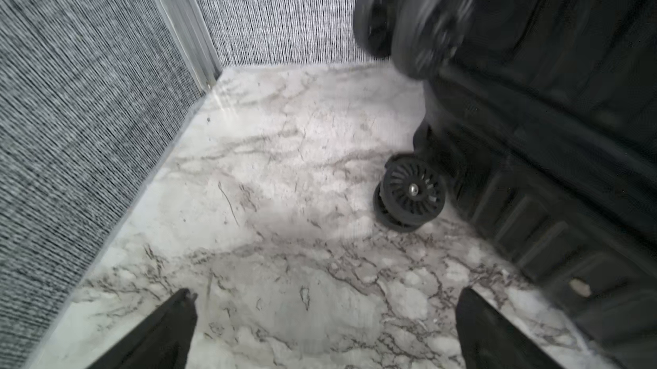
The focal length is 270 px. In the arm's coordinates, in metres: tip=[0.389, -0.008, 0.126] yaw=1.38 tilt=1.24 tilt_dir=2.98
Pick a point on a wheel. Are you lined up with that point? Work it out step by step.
Wheel: pixel (436, 11)
Going straight down, the gripper lands at: (334, 361)
Offset right in the picture ≈ 0.061 m
Offset up in the picture ≈ 0.100 m
Picture right, in the arm's axes = (cos(yaw), sin(yaw)) = (cos(1.38), sin(1.38)) = (0.190, 0.982)
Picture up, in the arm's axes = (-sin(yaw), cos(yaw)) = (-0.982, 0.190)
Move = offset right × picture right + offset up × picture up = 0.061 × (0.190, 0.982) + 0.100 × (-0.982, 0.190) = (-0.087, 0.079) m
Target = tip + move = (0.389, -0.008) + (-0.087, 0.079) = (0.302, 0.071) m
Length of the move = √((-0.087)² + 0.079²) = 0.118 m
Lined up (within 0.02 m)? 0.118 ≥ 0.02, so no
